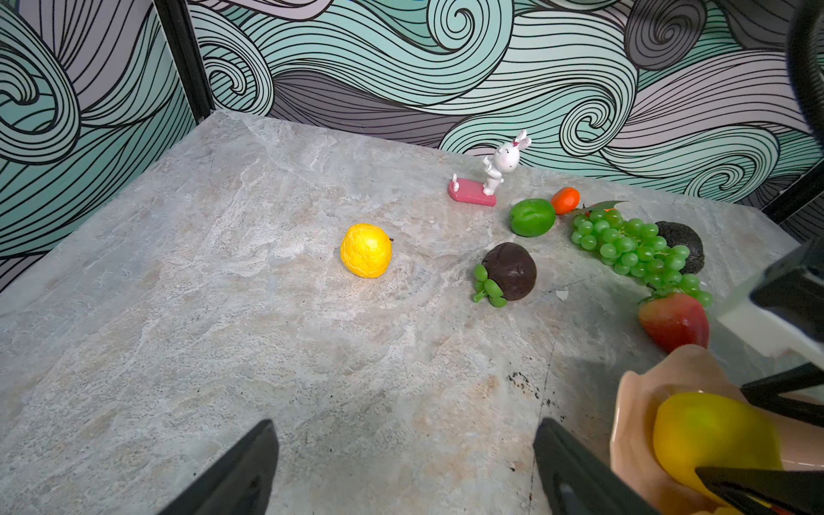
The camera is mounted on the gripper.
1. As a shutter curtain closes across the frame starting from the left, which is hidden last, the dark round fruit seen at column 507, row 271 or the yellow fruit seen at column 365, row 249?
the dark round fruit
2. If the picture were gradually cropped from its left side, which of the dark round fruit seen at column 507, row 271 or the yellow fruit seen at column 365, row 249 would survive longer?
the dark round fruit
